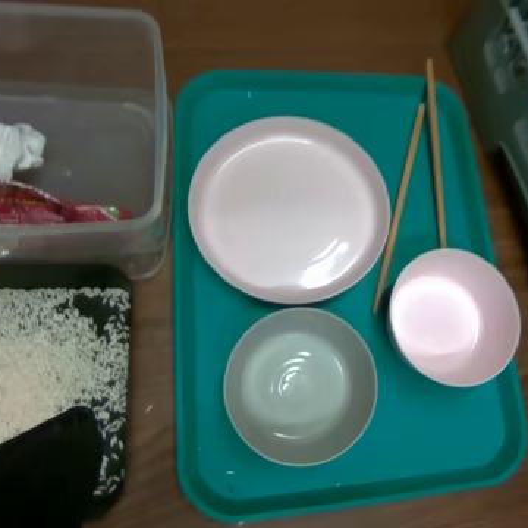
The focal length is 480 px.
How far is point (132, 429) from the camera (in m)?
0.38
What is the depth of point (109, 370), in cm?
38.7
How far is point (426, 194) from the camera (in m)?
0.49
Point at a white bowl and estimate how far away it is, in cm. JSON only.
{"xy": [299, 385], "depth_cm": 41.2}
